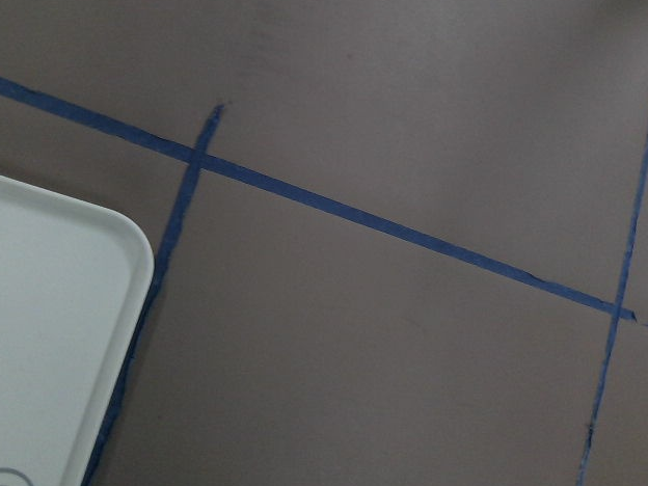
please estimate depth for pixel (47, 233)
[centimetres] 27.8
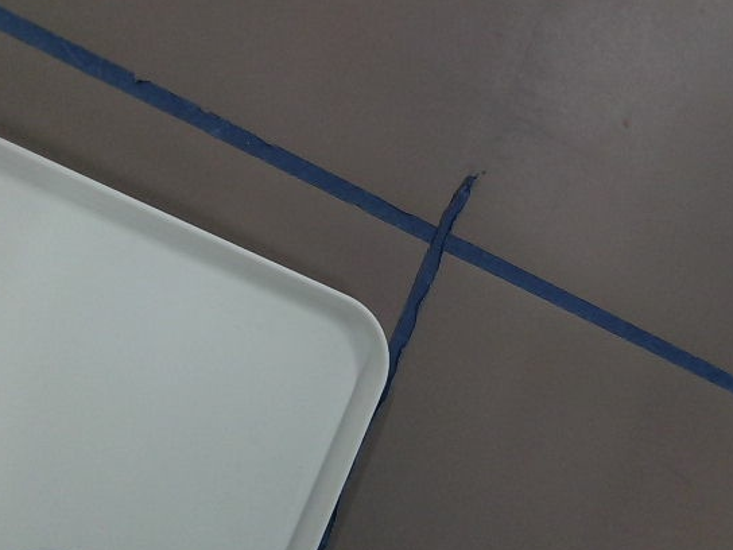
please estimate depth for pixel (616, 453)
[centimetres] 35.4
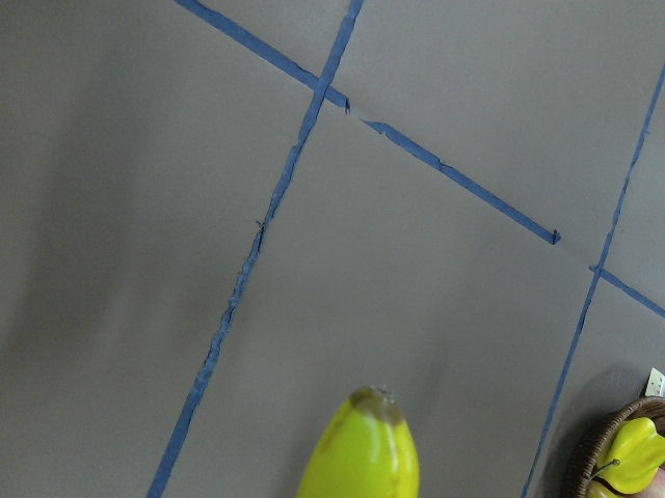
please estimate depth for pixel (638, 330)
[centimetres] 60.6
